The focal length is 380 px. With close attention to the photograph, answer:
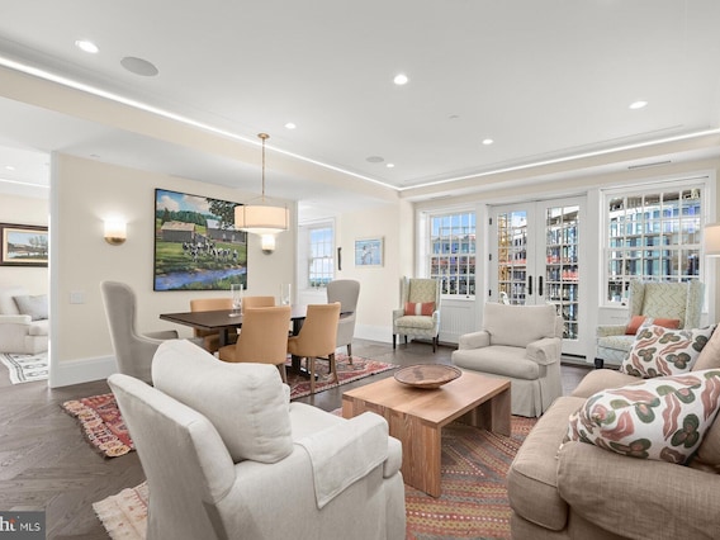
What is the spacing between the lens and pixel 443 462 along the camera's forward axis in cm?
243

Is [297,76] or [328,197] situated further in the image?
[328,197]

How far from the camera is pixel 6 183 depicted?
5.82 meters

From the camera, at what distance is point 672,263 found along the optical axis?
185 inches

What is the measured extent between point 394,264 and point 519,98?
3.71m

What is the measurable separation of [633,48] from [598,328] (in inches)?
119

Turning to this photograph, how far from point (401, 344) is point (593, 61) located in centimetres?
475

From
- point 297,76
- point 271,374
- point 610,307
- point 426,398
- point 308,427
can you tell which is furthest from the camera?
point 610,307

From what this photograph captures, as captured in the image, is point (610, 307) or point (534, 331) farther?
point (610, 307)

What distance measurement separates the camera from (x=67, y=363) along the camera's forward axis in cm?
404

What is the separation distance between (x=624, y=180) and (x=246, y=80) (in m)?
4.69

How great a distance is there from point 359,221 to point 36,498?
5895 millimetres

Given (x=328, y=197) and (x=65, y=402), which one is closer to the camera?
(x=65, y=402)

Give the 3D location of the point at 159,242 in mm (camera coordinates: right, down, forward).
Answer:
(-2485, -337, 4768)

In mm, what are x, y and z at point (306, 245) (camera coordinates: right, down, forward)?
(-1207, -555, 8622)

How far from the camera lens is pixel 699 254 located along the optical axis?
14.8ft

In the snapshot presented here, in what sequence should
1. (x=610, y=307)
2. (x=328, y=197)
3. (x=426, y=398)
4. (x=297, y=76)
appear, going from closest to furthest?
(x=426, y=398), (x=297, y=76), (x=610, y=307), (x=328, y=197)

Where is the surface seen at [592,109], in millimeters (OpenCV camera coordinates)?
(2142, -1476, 3503)

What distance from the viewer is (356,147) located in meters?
4.60

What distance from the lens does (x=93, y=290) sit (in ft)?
14.0

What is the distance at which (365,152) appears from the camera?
479 centimetres

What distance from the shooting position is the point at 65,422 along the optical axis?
3034mm

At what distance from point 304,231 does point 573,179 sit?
533cm
